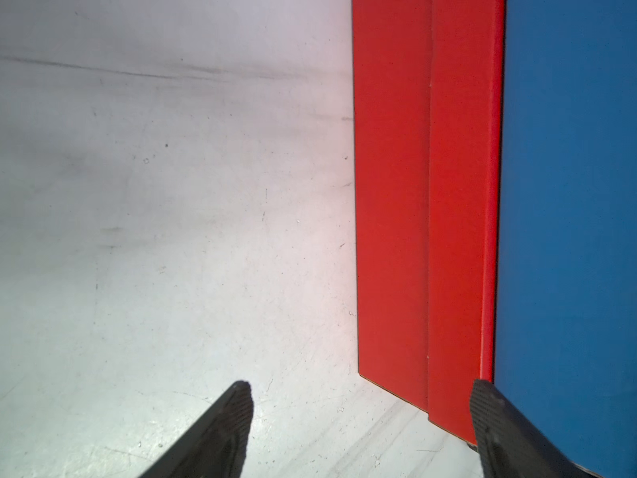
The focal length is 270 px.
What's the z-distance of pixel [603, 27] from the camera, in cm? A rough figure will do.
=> 12 cm.
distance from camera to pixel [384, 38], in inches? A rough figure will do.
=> 8 in.
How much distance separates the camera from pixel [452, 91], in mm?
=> 171 mm.
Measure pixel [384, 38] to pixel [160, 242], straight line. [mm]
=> 209 mm.
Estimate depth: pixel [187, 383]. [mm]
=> 168 mm.
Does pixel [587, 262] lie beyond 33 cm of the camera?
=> No.
